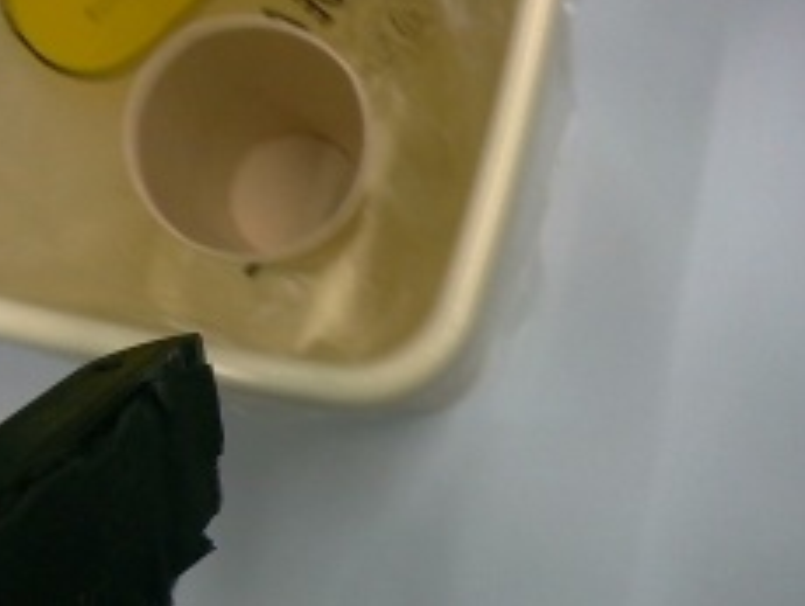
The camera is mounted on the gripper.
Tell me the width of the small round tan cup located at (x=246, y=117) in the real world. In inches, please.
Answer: 3.2 in
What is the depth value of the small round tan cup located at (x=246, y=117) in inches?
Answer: 11.1 in
